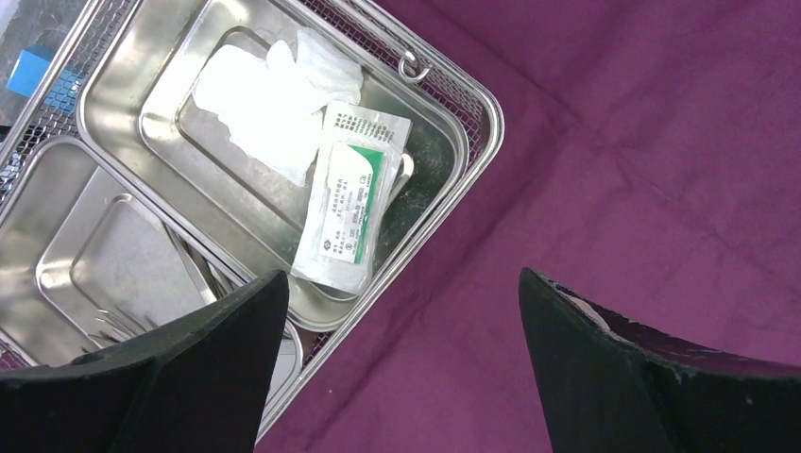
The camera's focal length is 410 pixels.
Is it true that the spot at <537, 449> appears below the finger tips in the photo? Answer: Yes.
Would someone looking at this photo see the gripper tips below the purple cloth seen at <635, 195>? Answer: Yes.
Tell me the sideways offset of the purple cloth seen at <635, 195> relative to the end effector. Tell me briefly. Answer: About 15.0 centimeters to the right, I think.
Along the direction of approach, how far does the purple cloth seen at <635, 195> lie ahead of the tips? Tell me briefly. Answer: About 10.1 centimeters.
